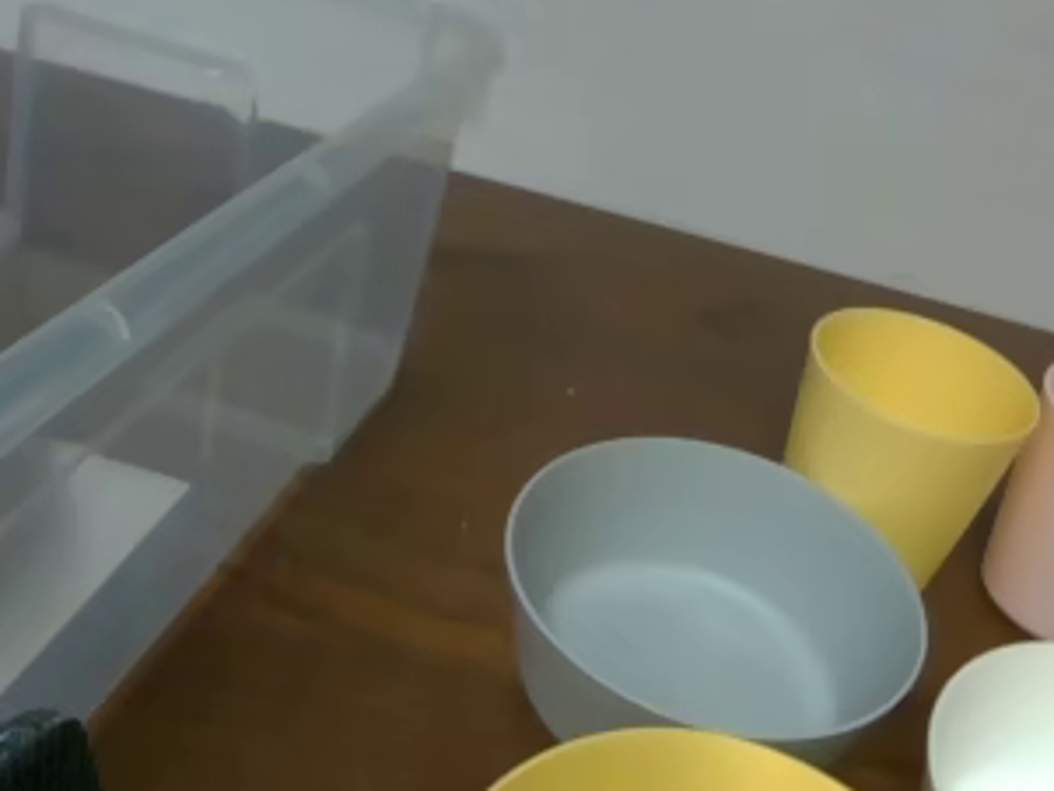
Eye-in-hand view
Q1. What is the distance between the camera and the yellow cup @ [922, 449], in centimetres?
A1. The camera is 33.7 cm from the yellow cup @ [922, 449].

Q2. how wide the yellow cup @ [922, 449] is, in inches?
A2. Close to 2.7 in.

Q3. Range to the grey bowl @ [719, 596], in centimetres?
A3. The grey bowl @ [719, 596] sits about 36.8 cm away.

